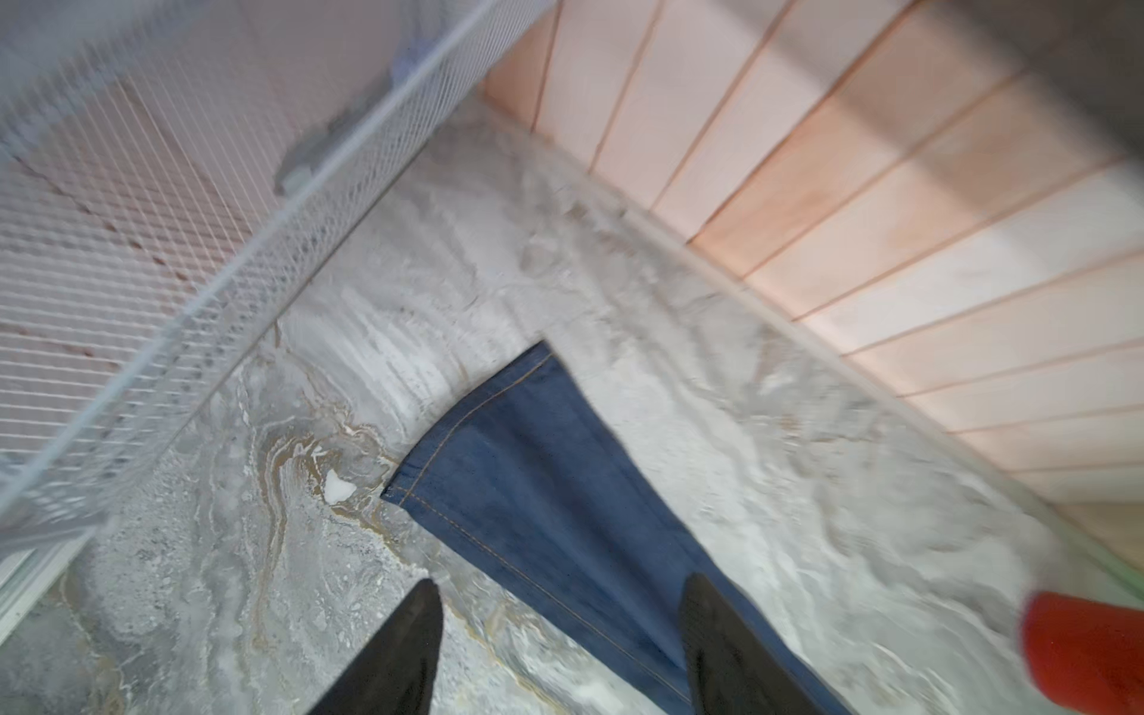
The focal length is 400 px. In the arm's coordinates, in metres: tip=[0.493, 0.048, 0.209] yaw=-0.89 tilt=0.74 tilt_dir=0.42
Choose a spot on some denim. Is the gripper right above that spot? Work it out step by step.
Denim: at (518, 480)
Spot straight below the gripper: (499, 514)
Gap right in the picture ≈ 0.013 m
Gap up in the picture ≈ 0.021 m
Picture right, in the arm's axes = (cos(yaw), sin(yaw)) = (cos(-0.89), sin(-0.89)) = (0.629, -0.777)
Picture up, in the arm's axes = (-sin(yaw), cos(yaw)) = (0.777, 0.629)
Move = gap right × picture right + gap up × picture up = 0.013 × (0.629, -0.777) + 0.021 × (0.777, 0.629) = (0.024, 0.003) m
New position = tip + move = (0.493, 0.048) + (0.024, 0.003) = (0.517, 0.051) m
Length of the move = √(0.024² + 0.003²) = 0.024 m
Lined up (within 0.02 m)? 0.024 ≥ 0.02, so no
